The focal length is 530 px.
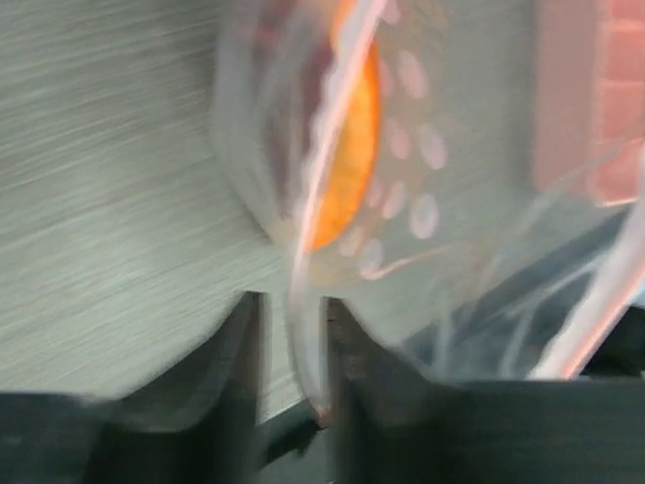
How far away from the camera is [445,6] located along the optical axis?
503 mm

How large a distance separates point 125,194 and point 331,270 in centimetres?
19.2

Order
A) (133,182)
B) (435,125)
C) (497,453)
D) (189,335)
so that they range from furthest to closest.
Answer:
(435,125), (189,335), (133,182), (497,453)

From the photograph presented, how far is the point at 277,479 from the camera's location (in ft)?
1.596

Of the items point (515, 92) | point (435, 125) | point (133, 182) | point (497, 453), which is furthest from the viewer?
point (515, 92)

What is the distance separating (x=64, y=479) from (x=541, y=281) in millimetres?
671

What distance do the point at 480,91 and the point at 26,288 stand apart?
44.8 cm

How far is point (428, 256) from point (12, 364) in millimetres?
375

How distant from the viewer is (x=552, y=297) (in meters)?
0.643

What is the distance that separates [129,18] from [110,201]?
0.424ft

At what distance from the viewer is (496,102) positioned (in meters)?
0.557

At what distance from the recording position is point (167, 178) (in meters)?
0.396

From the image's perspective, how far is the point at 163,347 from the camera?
1.358 feet

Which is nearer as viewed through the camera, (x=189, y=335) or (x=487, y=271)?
(x=189, y=335)

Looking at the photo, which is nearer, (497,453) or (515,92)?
(497,453)

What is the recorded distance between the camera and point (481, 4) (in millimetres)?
527

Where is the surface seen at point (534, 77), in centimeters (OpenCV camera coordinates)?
(22.9, -17.7, 57.8)

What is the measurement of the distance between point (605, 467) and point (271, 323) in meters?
0.435

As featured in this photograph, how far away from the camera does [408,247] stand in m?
0.525

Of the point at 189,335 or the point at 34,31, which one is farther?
the point at 189,335

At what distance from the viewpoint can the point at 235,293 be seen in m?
0.439

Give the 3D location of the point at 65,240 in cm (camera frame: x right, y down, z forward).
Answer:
(-18.0, -0.1, 36.6)

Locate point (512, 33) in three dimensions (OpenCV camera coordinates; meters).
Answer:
(0.198, -0.217, 0.554)
